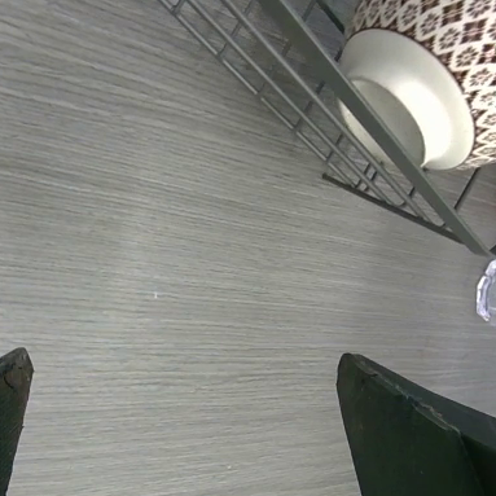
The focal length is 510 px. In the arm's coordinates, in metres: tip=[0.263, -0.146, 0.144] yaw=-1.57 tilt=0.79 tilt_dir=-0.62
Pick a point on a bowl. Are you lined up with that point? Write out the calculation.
Bowl: pixel (433, 66)
Where the gripper would land if it went straight down: (60, 278)
Error right in the picture ≈ 0.111 m
Error up in the picture ≈ 0.092 m
Picture right, in the arm's axes = (cos(yaw), sin(yaw)) = (cos(-1.57), sin(-1.57)) = (0.001, -1.000)
Picture up, in the arm's axes = (-sin(yaw), cos(yaw)) = (1.000, 0.001)
Move = error right × picture right + error up × picture up = 0.111 × (0.001, -1.000) + 0.092 × (1.000, 0.001) = (0.092, -0.111) m
Target = tip + move = (0.263, -0.146) + (0.092, -0.111) = (0.355, -0.257) m
Length of the move = √(0.092² + (-0.111)²) = 0.144 m
Lined up (within 0.02 m)? 0.144 ≥ 0.02, so no
